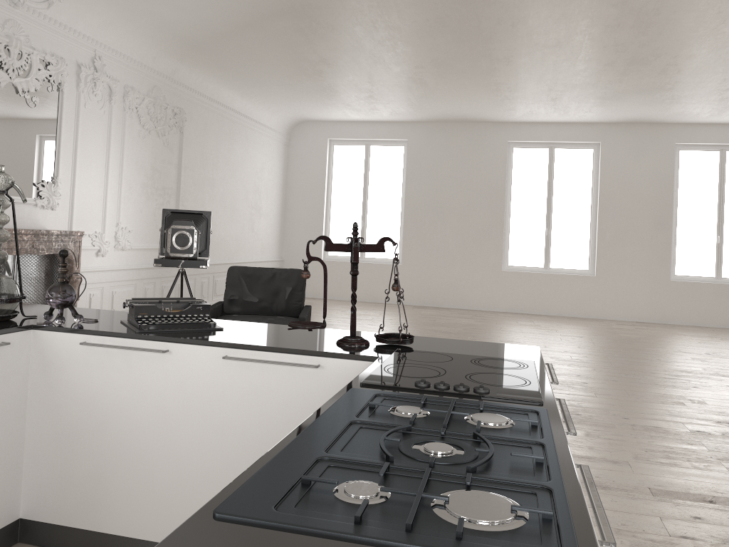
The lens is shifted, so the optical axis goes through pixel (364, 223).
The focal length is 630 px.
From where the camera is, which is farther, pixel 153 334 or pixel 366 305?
pixel 366 305

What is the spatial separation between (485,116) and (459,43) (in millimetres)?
4511

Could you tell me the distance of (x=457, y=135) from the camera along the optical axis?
12978mm

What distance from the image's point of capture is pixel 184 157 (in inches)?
373

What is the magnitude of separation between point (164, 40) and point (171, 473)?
23.0ft

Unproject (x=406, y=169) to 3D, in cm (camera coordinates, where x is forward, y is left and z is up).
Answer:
(1319, -89, 113)

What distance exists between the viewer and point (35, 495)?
2.54 meters

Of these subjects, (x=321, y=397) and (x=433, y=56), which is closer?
(x=321, y=397)

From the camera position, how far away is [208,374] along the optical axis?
2394 mm

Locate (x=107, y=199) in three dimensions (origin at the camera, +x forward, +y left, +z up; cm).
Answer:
(766, 313, 28)

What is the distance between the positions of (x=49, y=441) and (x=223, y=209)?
8.45 metres

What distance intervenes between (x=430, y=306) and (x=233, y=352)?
35.4 ft

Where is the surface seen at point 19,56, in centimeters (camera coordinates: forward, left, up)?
(626, 343, 165)

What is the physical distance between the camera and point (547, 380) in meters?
1.99

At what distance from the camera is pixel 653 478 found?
3664mm

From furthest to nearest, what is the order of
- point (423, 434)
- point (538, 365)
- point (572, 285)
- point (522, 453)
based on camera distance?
point (572, 285)
point (538, 365)
point (423, 434)
point (522, 453)

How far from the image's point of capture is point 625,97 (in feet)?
33.6

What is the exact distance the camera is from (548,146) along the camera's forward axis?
499 inches

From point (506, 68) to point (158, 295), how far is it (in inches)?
231

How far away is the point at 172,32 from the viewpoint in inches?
316

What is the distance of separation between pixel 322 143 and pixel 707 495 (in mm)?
11028

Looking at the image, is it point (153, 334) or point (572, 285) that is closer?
point (153, 334)

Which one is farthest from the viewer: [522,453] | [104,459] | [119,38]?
[119,38]
